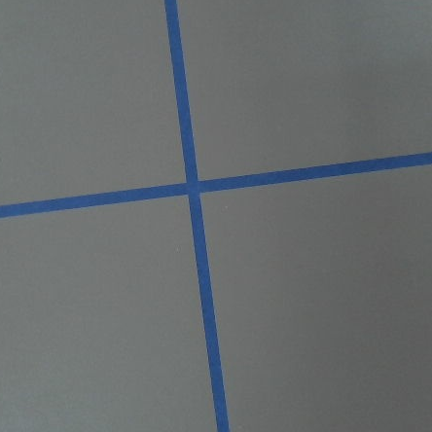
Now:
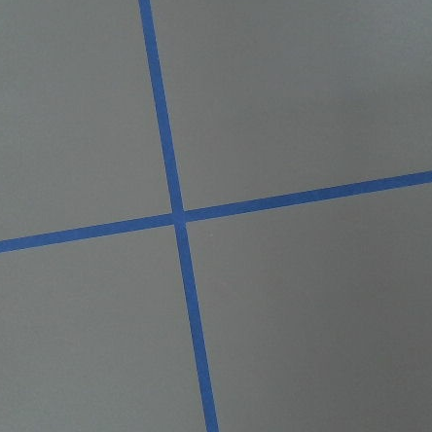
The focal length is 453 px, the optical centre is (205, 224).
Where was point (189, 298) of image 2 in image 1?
[200, 271]
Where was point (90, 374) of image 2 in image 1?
[96, 344]
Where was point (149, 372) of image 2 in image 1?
[157, 344]
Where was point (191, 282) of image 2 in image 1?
[203, 255]
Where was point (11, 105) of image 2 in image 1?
[21, 63]
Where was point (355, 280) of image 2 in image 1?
[372, 259]
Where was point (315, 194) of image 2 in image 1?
[335, 168]
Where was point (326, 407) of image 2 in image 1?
[336, 386]
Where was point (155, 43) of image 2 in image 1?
[174, 3]
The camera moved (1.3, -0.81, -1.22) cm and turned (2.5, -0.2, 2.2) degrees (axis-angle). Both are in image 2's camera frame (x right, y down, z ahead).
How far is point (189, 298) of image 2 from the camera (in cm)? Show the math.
In image 1: (200, 271)
Lens distortion: small
Without the rotation = (200, 271) rotated by (-2.5, 0.2, -2.2) degrees = (204, 291)
Disparity in x = 204 - 189 = 15 px
Pixels from centre = 204 - 205 = -1 px
Depth = (focal length · move right - pixels from centre · move ahead) / disparity = (453 · 1.3 - (-1) · (-1.22)) / 15 = (588.9 - 1.22) / 15 = 587.68 / 15 = 39.2 cm
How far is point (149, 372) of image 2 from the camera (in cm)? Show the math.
In image 1: (157, 344)
Lens distortion: small
Without the rotation = (157, 344) rotated by (-2.5, 0.2, -2.2) degrees = (163, 367)
Disparity in x = 163 - 149 = 14 px
Pixels from centre = 163 - 205 = -42 px
Depth = (focal length · move right - pixels from centre · move ahead) / disparity = (453 · 1.3 - (-42) · (-1.22)) / 14 = (588.9 - 51.24) / 14 = 537.66 / 14 = 38.4 cm
